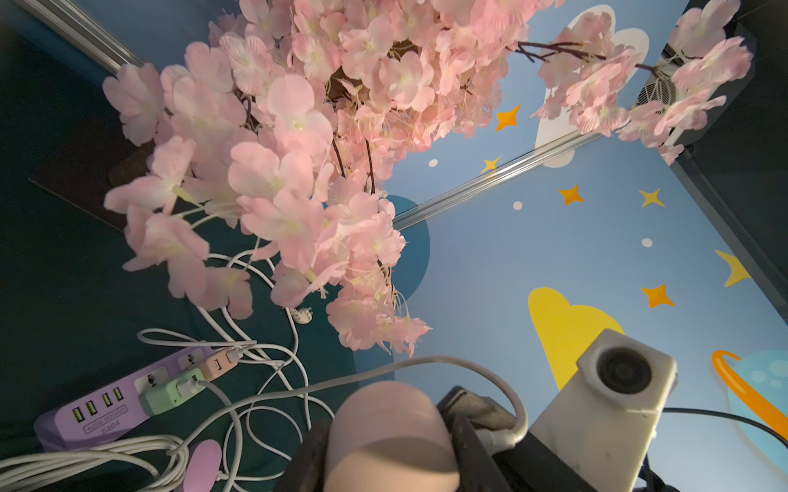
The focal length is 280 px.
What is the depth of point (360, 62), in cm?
24.7
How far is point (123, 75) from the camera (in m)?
0.158
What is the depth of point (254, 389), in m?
0.456
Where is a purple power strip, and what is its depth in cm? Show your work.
Position in the image: (91, 421)
Opposite edges: (119, 380), (140, 423)
Size in the image = sqrt((140 - 119)^2 + (423 - 380)^2) = 48 px
Real size: about 4.6 cm
Distance = focal length * real size / size in the image = 280 * 4.6 / 48 = 26.8 cm
